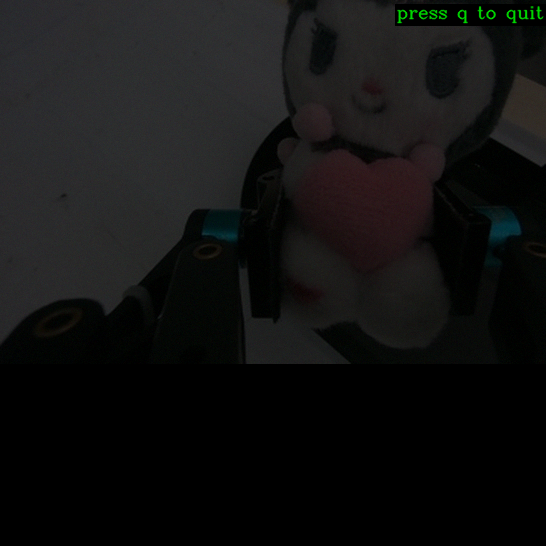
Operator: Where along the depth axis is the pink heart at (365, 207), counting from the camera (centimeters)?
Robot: 7.4cm
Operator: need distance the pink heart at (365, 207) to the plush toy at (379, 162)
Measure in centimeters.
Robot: 1.3cm
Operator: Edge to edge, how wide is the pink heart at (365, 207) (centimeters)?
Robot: 2.9cm
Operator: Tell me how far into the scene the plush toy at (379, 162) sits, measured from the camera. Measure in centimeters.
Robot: 8.0cm
